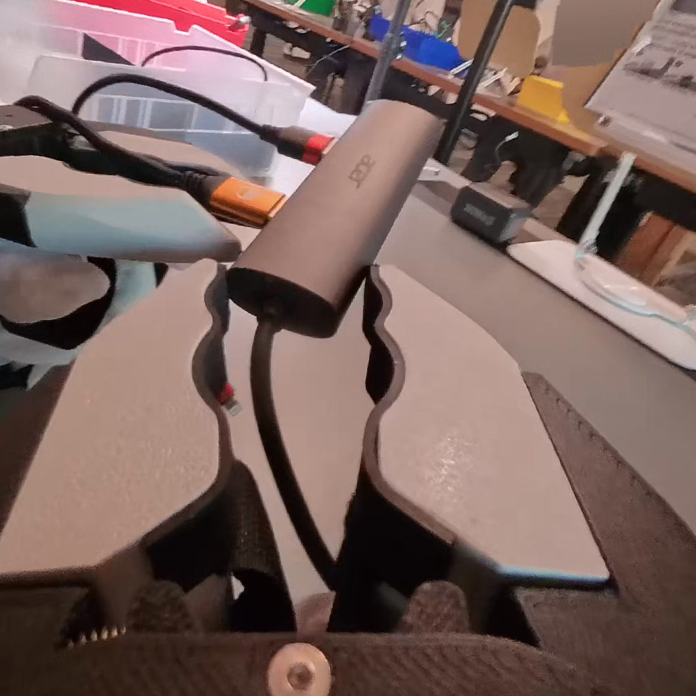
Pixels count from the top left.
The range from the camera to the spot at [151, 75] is 0.379 m.
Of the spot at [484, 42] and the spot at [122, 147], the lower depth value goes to the spot at [122, 147].
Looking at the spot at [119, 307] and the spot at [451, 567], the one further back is the spot at [119, 307].
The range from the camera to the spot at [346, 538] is 0.247 m.
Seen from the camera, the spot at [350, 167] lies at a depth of 0.152 m.
